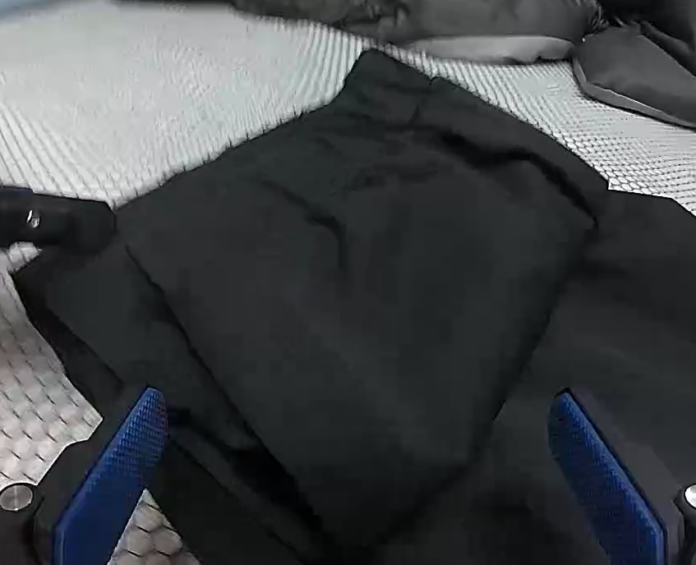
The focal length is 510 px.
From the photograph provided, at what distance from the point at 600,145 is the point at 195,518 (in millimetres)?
422

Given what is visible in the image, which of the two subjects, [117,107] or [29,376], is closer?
[29,376]

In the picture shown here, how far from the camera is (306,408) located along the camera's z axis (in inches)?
5.55

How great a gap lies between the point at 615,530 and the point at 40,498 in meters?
0.101

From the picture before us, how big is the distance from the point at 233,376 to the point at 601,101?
510mm

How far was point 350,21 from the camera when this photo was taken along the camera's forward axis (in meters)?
0.543

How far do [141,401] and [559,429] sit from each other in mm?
96

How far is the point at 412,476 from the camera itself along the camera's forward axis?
13.5cm

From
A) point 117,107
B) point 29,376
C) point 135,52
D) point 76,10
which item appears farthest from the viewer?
point 76,10

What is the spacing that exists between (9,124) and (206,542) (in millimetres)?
340

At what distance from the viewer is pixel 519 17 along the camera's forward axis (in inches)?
20.77

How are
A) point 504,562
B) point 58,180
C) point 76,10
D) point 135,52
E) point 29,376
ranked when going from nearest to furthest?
point 504,562, point 29,376, point 58,180, point 135,52, point 76,10

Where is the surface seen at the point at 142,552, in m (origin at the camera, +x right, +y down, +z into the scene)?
(-0.061, 0.081, 0.125)

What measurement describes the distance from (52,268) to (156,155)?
0.456 feet

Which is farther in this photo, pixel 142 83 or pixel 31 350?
pixel 142 83

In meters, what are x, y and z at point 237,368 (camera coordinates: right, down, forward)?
(-0.034, 0.026, 0.149)

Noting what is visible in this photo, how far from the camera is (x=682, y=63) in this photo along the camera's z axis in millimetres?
475

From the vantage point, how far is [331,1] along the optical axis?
1.786 feet

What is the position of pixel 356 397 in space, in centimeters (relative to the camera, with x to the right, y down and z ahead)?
(0.2, 3.3, 14.3)

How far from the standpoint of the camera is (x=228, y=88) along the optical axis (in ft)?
1.267

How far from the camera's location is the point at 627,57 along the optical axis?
48.1cm

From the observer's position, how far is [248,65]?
0.433 m

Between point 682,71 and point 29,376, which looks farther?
point 682,71
